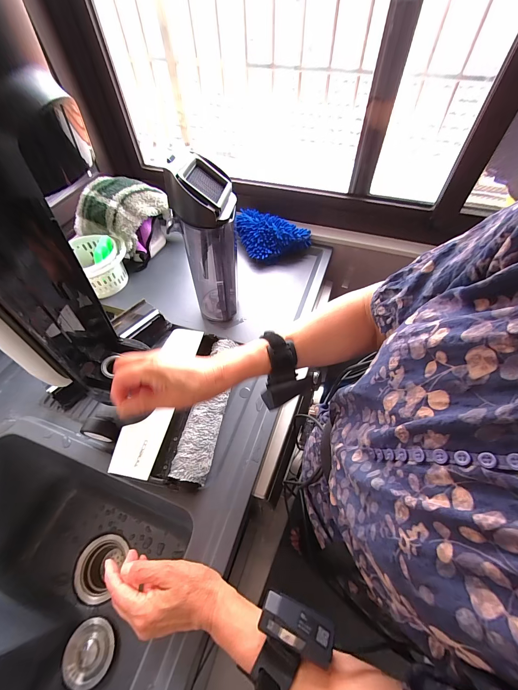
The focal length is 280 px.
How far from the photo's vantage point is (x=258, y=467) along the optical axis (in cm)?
43.1

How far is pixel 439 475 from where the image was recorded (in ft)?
0.639

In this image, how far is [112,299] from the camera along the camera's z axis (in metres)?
0.678

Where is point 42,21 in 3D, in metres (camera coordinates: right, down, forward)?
(-0.442, -0.660, 0.568)

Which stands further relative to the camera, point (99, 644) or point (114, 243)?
point (114, 243)

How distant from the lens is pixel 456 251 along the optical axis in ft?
0.860

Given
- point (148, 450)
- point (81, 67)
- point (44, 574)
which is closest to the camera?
point (148, 450)

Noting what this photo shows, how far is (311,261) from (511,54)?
455 mm

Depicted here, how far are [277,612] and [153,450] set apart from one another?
245 millimetres

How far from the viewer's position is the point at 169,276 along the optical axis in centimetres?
73.8

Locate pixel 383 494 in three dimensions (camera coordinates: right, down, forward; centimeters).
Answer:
(9.8, 11.8, 21.9)

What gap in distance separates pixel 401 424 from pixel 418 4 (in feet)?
2.201

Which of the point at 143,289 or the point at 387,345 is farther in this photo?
the point at 143,289

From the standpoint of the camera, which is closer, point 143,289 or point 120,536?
point 120,536

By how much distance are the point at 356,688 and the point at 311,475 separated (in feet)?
0.631

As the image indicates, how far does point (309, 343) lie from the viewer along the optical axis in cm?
37.0

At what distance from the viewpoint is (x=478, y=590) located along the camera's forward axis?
0.522 feet

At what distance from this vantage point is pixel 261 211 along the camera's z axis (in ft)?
2.487

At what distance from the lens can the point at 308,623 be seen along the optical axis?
259mm

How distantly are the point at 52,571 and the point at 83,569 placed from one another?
2.42 inches

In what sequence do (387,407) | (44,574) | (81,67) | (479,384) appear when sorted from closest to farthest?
(479,384), (387,407), (44,574), (81,67)

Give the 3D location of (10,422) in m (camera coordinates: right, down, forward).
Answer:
(-0.450, 0.140, 0.504)

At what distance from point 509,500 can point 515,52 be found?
640mm
